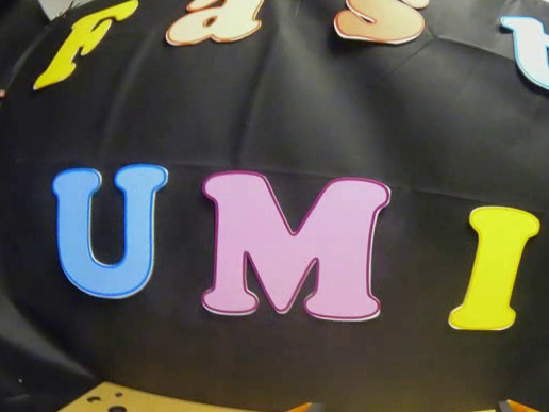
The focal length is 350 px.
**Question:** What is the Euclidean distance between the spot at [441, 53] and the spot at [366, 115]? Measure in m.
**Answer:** 0.223 meters

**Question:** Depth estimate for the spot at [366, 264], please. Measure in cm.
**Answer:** 62.5 centimeters

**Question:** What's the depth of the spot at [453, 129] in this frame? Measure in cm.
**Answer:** 57.7 centimeters

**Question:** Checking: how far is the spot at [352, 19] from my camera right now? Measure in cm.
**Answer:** 62.0 centimeters

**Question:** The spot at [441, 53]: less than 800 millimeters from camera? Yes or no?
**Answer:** yes

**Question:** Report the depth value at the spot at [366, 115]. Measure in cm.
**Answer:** 61.3 centimeters

